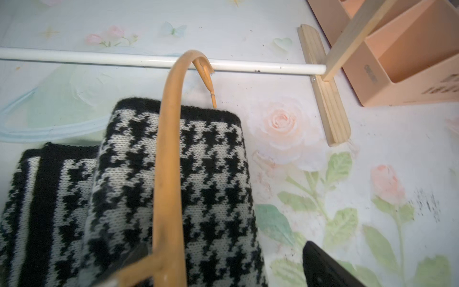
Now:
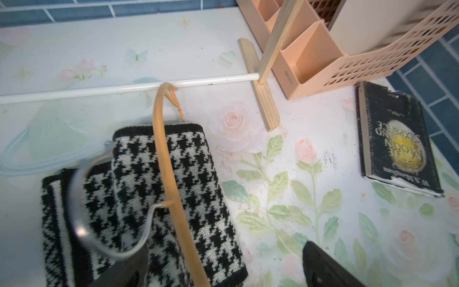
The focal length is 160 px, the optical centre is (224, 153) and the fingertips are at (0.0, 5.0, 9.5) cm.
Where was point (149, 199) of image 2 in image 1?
[143, 214]
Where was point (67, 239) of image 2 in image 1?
[25, 242]
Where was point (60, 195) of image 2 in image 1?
[35, 177]
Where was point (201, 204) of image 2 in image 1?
[222, 238]
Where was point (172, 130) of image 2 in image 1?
[199, 115]
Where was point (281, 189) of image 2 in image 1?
[346, 236]
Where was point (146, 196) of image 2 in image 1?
[139, 209]
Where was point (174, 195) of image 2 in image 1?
[168, 243]
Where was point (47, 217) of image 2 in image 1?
[11, 203]
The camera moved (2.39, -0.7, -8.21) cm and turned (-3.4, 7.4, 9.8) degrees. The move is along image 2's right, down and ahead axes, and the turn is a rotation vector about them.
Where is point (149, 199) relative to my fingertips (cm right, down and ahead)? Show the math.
In image 1: (143, 214)
Lens distortion: small
Without the rotation = (143, 214) rotated by (3.4, -7.4, -9.8) degrees = (129, 223)
Shift in y = 223 - 199 = 24 px
Pixels from centre = 223 - 153 = 70 px
Depth = (focal length · move down - pixels from centre · move ahead) / shift = (160 · (-0.7) - 70 · (-8.21)) / 24 = (-112 - (-574.7)) / 24 = 462.7 / 24 = 19.3 cm
Right of the camera ≈ -8.9 cm
Down from the camera ≈ 5.1 cm
Offset = (right, down, depth) - fingertips = (-8.9, 5.1, 19.3) - (0.0, 5.0, 9.5) = (-8.9, 0.1, 9.8) cm
If I closed now, would that point be between the fingertips? no
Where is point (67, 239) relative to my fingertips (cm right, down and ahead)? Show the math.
In image 1: (25, 242)
Lens distortion: small
Without the rotation = (25, 242) rotated by (3.4, -7.4, -9.8) degrees = (-6, 284)
Shift in x = -6 - 67 = -73 px
Pixels from centre = -6 - 224 = -230 px
Depth = (focal length · move right - pixels from centre · move ahead) / shift = (160 · 2.39 - (-230) · (-8.21)) / (-73) = (382.4 - 1888.3) / (-73) = -1505.9 / (-73) = 20.6 cm
Right of the camera ≈ -20.2 cm
Down from the camera ≈ 10.2 cm
Offset = (right, down, depth) - fingertips = (-20.2, 10.2, 20.6) - (0.0, 5.0, 9.5) = (-20.2, 5.2, 11.1) cm
If I closed now, would that point be between the fingertips? no
